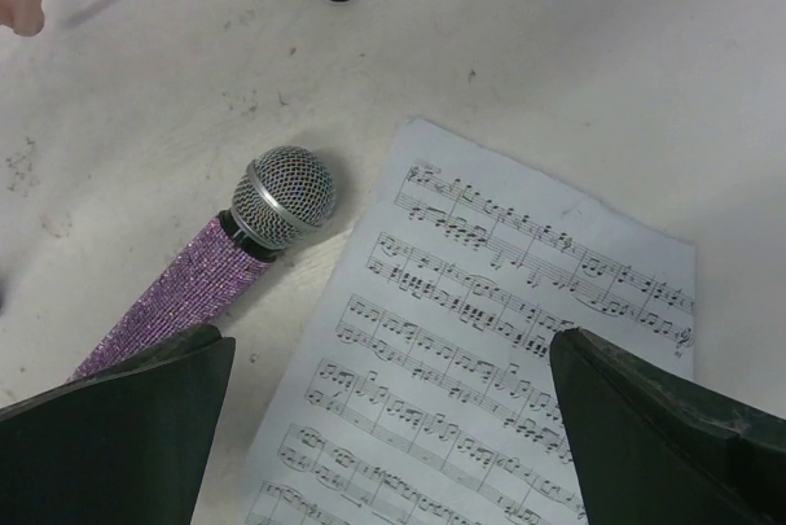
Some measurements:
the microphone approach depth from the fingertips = 13 centimeters.
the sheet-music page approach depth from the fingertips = 3 centimeters.
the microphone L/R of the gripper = Left.
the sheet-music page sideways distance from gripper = Right by 1 centimeter.
